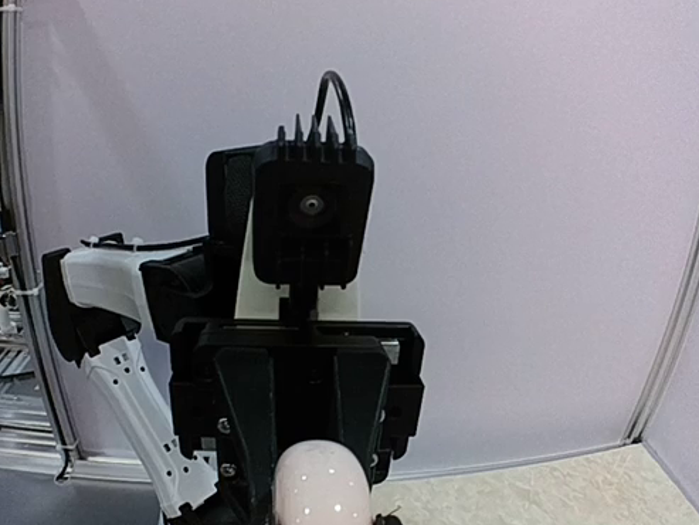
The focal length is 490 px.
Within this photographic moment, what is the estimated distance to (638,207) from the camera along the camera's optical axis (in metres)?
0.642

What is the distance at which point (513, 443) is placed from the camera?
76.1 centimetres

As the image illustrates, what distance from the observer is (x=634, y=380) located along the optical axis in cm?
76.5

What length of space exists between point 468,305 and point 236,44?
44.4 centimetres

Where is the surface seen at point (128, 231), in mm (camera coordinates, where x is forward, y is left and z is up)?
(544, 267, 39)

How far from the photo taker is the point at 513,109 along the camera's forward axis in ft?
1.850

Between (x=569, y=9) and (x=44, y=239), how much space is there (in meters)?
0.732

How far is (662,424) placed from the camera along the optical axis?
29.35 inches

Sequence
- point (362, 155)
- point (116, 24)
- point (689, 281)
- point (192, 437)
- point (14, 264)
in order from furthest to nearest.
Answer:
point (689, 281) > point (14, 264) > point (116, 24) > point (192, 437) > point (362, 155)

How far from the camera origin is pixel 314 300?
19.3 cm

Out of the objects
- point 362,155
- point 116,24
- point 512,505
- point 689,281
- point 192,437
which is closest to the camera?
point 362,155

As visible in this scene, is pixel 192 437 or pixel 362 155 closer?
pixel 362 155

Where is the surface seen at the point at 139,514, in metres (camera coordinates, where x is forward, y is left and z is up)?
(0.558, 0.285, -0.344)

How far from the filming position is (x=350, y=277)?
6.34 inches

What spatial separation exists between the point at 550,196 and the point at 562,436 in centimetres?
44.5

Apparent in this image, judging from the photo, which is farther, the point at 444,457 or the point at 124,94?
the point at 444,457

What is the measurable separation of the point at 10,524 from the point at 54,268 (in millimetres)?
405

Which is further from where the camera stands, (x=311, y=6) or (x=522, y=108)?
(x=522, y=108)

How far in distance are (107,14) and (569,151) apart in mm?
597

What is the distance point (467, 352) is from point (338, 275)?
1.832 ft

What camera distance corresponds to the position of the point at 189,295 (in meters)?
0.276

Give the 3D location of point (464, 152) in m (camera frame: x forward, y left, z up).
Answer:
(0.574, -0.141, 0.135)

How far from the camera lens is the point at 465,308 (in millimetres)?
650
